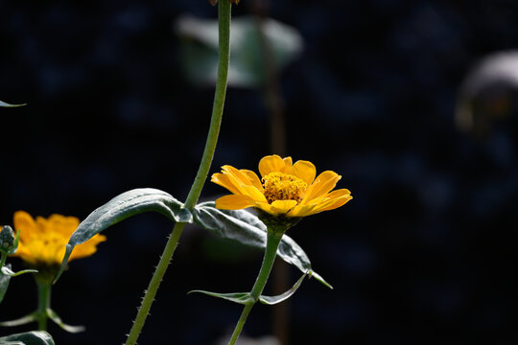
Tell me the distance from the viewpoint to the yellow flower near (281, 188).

That's 0.350 m.

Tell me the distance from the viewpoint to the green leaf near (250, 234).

That's 0.340 m.

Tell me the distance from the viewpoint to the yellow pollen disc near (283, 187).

That's 0.350 m.

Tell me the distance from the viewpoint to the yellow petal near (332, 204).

That's 0.320 m.

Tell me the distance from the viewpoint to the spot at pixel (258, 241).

That's 0.341 m.

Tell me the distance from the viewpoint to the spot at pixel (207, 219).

That's 0.327 m.

